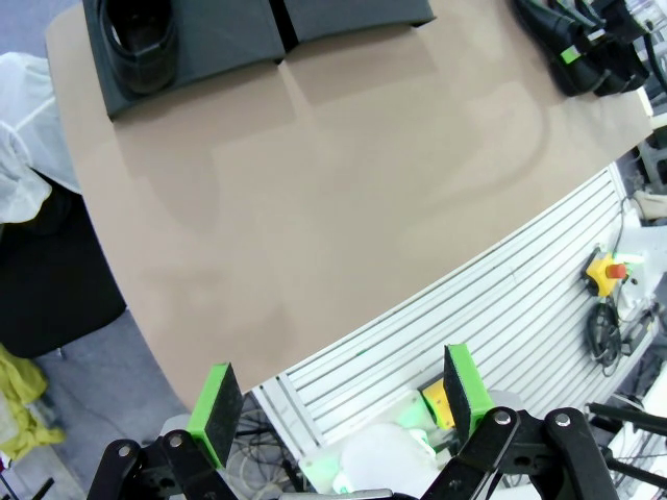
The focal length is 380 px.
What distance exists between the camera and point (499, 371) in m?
0.687

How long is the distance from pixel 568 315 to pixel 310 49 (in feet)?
2.490

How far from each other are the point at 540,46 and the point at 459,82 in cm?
26.9

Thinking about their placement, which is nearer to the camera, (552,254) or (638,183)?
(552,254)

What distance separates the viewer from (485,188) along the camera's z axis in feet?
1.729

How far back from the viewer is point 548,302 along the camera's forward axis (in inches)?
28.68

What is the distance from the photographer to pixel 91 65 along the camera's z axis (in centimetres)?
37.8

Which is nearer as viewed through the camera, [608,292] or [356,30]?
[356,30]

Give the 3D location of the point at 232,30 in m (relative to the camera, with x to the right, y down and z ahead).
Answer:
(-0.116, -0.256, 0.362)

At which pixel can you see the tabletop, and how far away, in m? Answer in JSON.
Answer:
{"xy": [365, 208], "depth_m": 0.474}

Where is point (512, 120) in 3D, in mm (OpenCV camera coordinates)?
(292, -228, 551)

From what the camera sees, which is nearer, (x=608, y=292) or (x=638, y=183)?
(x=608, y=292)

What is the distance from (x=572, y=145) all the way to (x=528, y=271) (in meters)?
0.273

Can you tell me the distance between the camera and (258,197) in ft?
1.438

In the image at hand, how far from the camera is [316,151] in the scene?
45.9 cm

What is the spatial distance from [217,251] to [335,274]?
14.4 cm

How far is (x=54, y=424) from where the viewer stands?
103.0cm

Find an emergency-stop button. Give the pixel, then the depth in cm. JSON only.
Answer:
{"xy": [609, 274], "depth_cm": 69.9}

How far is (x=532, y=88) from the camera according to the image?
571 millimetres
